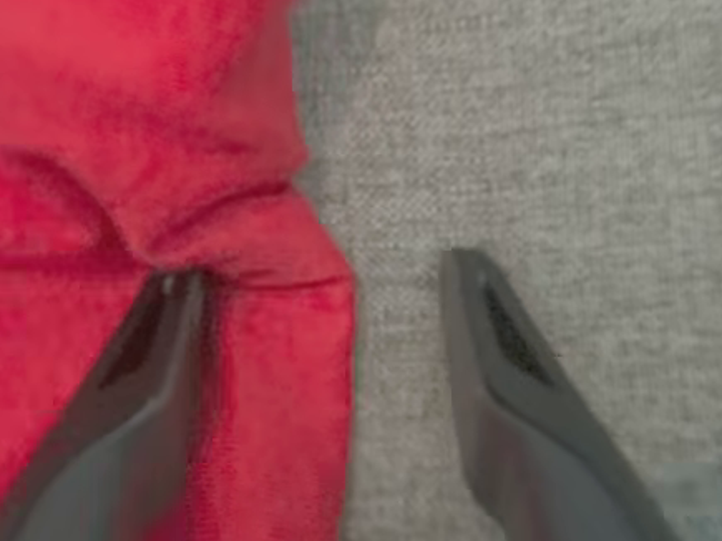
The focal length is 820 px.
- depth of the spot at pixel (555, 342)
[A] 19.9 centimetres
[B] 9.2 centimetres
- B
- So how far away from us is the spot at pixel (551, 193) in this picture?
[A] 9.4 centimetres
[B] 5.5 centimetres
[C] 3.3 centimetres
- A
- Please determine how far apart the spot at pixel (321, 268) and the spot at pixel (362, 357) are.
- 1.1 centimetres
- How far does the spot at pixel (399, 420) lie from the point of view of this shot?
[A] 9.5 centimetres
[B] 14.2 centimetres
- A
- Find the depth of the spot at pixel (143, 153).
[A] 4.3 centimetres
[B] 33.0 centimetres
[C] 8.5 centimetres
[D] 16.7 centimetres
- C
